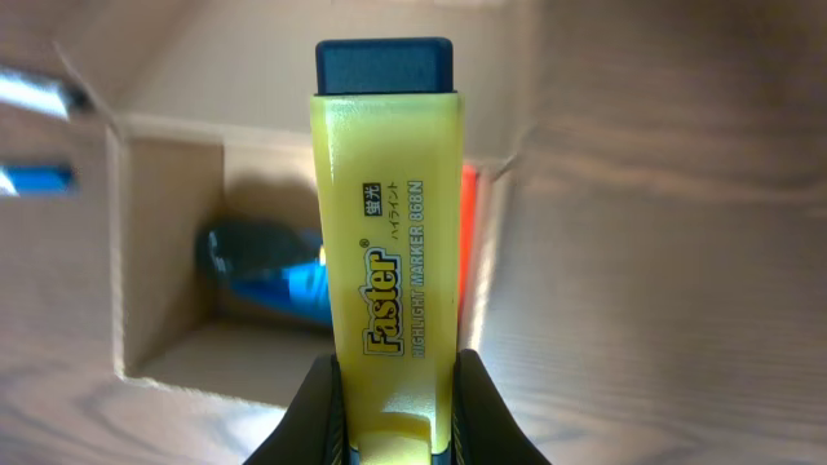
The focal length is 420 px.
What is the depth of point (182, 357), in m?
0.254
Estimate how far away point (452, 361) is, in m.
0.082
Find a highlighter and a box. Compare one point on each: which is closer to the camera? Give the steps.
Highlighter: at (385, 103), depth ≈ 6.4 cm
Box: at (194, 69), depth ≈ 21.8 cm
Comparison: 6.4 < 21.8
Closer: highlighter
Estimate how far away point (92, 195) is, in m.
0.315
